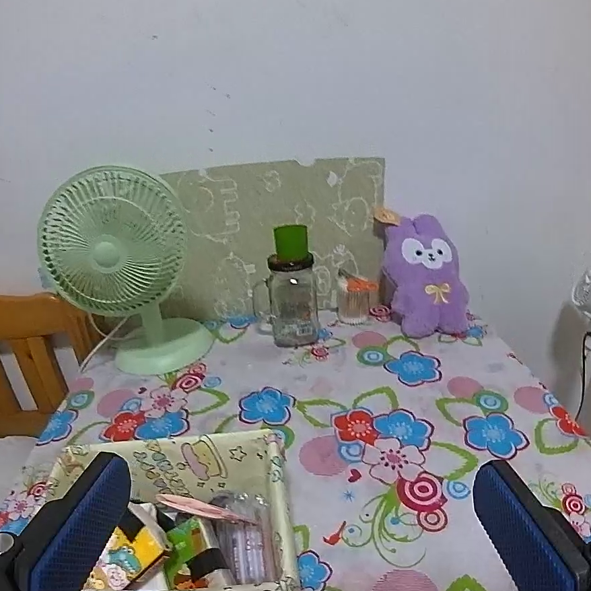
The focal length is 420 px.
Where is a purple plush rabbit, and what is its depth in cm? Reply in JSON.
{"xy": [427, 279], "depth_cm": 65.0}
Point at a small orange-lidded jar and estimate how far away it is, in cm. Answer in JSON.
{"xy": [356, 298], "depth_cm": 70.1}
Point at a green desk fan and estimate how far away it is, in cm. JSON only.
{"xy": [114, 258], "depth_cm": 48.2}
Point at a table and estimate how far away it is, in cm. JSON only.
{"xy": [429, 574], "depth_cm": 29.6}
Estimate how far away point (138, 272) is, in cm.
50.9
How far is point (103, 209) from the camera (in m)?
0.458
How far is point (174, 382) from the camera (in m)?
0.591
